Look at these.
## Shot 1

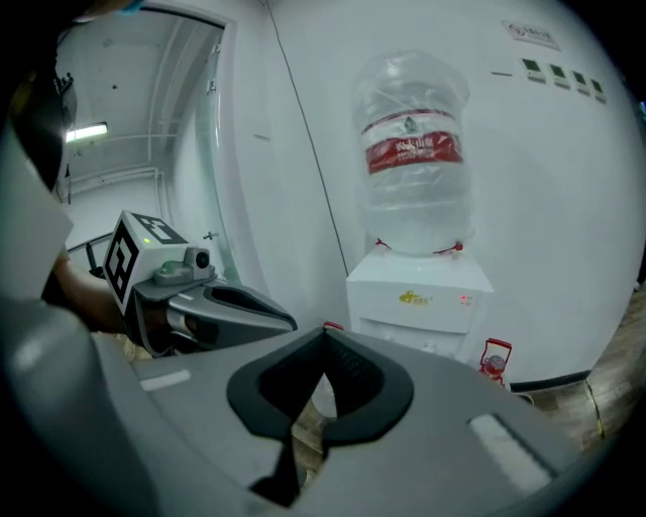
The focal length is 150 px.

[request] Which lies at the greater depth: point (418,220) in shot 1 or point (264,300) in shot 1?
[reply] Point (418,220) in shot 1.
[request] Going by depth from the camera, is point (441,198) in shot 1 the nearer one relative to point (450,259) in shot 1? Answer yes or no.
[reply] Yes.
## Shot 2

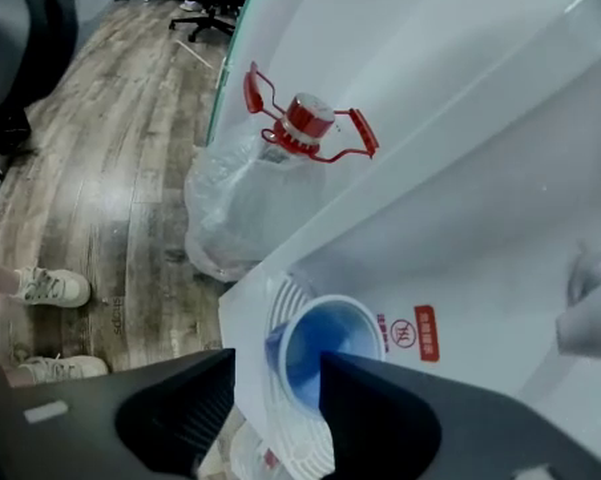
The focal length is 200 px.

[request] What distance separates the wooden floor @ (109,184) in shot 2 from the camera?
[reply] Roughly 489 mm.
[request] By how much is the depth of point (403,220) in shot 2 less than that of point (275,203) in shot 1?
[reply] 578 mm.
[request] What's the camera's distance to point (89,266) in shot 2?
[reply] Roughly 388 mm.
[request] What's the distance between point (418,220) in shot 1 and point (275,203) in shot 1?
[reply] Roughly 617 mm.
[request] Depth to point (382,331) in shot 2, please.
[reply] Roughly 125 mm.
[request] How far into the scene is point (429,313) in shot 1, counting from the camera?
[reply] Roughly 247 mm.
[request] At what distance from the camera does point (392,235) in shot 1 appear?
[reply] Roughly 328 mm.
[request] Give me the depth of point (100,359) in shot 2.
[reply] Roughly 318 mm.
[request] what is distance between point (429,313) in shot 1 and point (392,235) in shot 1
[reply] Roughly 182 mm.
